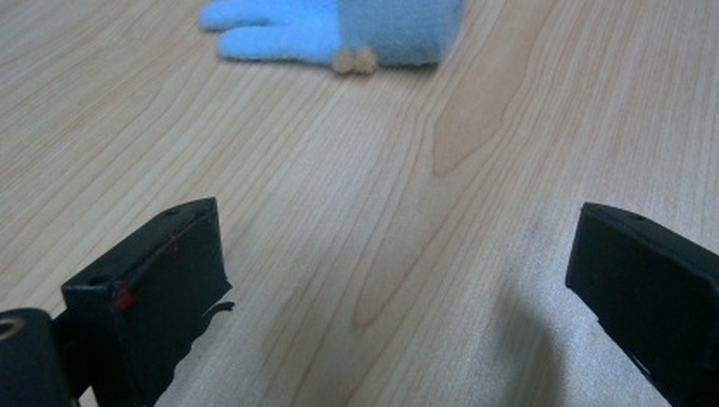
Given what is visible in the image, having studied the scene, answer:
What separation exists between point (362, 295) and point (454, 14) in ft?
0.403

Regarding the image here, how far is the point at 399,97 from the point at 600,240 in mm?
97

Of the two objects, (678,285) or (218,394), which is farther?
(218,394)

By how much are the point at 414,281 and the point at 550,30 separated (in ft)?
0.436

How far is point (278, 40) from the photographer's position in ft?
0.538

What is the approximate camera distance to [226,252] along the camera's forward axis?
0.123 metres

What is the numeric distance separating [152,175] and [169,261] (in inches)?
3.44

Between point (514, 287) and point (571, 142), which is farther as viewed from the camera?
point (571, 142)

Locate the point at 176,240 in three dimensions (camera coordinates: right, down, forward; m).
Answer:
(-0.036, 0.007, 0.073)

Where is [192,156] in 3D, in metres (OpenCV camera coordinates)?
(-0.066, -0.019, 0.146)

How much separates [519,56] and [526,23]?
0.023m

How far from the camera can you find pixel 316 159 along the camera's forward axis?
13.9 centimetres

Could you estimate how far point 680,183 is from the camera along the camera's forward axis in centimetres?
12.2

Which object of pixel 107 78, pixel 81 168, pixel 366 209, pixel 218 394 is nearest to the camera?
pixel 218 394

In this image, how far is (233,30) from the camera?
172 millimetres

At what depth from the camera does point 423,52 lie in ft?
0.498

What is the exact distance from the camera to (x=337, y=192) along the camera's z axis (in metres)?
0.132

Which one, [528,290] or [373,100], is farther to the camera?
[373,100]

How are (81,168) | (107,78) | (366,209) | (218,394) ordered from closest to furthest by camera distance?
(218,394) → (366,209) → (81,168) → (107,78)

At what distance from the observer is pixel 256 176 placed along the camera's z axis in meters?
0.138

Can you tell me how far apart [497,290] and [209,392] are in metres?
0.086

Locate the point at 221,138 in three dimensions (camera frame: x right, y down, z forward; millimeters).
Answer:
(-55, -26, 149)

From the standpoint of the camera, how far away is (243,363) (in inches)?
4.14
